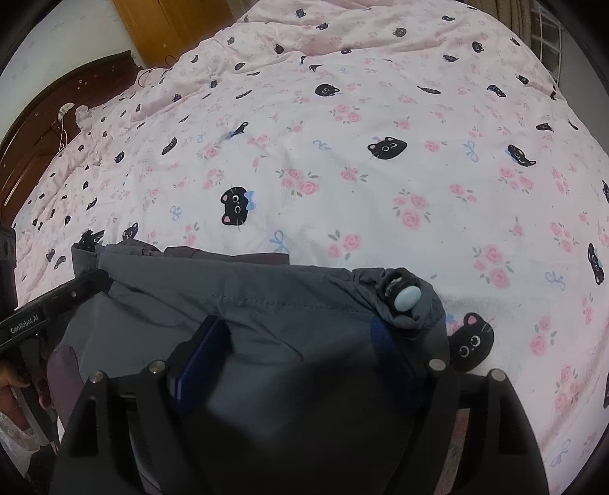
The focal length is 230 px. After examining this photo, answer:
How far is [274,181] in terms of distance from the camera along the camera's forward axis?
0.576 ft

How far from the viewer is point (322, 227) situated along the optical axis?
0.143 metres

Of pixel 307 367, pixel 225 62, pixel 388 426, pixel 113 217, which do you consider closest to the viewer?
pixel 388 426

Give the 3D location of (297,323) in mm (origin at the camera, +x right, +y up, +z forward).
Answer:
(-2, -32, 111)

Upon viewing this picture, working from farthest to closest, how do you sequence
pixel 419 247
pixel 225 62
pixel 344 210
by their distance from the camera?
pixel 225 62 > pixel 344 210 > pixel 419 247

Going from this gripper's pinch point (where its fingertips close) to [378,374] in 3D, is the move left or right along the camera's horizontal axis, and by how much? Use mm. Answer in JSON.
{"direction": "right", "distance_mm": 34}

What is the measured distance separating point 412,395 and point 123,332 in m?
0.168

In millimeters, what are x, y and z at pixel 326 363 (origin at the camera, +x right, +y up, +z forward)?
(12, -48, 100)

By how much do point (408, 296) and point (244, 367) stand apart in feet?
0.266

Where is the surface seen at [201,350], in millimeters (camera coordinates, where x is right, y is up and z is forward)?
(-40, -37, 84)

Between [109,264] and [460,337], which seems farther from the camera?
[109,264]

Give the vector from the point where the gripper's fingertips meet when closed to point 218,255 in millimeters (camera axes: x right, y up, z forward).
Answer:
(-56, 37, 23)

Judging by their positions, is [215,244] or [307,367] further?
[215,244]

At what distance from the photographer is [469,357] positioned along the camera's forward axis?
0.088 metres

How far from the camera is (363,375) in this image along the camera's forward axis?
0.307 ft

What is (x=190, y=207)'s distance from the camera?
0.187m

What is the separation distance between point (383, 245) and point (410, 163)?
0.074 m

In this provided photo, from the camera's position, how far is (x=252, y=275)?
120 millimetres

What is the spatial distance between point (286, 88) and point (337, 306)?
31.1 cm

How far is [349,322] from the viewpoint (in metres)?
0.108

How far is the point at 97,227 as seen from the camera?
22.6 centimetres

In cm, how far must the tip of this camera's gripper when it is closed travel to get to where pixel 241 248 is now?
6.3

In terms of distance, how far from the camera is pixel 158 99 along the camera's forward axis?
492mm

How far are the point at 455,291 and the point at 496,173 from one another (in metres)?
0.109

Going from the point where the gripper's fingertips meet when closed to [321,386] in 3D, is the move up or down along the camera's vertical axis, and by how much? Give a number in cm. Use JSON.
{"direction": "down", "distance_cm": 2.1}

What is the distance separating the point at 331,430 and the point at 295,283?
7.1cm
